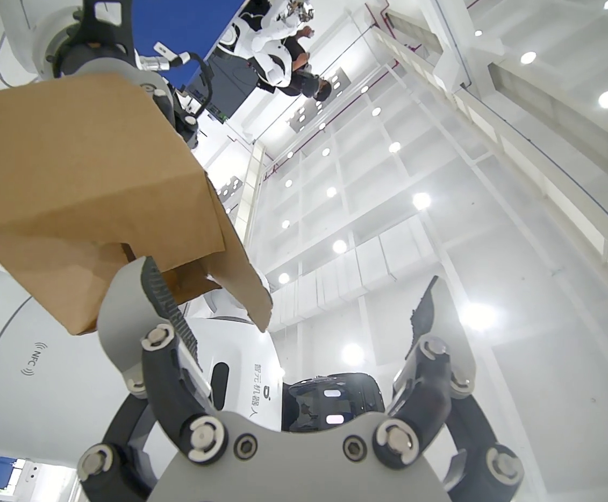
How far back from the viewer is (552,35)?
13.089 ft

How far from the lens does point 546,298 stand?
3196mm

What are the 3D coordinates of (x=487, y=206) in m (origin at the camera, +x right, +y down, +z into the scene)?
(3.132, -0.758, 4.407)

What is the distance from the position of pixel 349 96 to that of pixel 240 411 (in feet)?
27.558

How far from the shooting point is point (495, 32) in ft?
15.470

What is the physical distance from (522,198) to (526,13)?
11.788 feet

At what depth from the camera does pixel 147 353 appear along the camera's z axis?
75 mm

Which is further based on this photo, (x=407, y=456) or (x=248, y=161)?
(x=248, y=161)

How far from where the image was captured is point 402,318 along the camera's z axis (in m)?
4.415

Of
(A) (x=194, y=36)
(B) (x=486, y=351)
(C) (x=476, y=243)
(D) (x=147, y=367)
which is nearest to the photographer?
(D) (x=147, y=367)

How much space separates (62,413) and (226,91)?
18.801ft

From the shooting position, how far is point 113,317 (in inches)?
3.16

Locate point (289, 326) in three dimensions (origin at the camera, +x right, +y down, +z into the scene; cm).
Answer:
(-32.2, 167.4, 563.1)

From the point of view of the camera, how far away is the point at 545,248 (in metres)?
3.523

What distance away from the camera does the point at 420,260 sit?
15.281 ft

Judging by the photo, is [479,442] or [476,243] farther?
[476,243]

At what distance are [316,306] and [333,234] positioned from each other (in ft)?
5.391

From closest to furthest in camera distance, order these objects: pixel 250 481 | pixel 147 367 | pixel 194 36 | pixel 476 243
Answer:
pixel 250 481, pixel 147 367, pixel 194 36, pixel 476 243

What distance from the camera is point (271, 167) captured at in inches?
323.88

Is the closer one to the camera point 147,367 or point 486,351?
point 147,367

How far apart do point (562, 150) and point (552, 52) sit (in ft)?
5.406

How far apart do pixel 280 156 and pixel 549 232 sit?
6.767 meters

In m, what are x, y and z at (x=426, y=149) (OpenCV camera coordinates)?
(2.550, -2.104, 5.465)
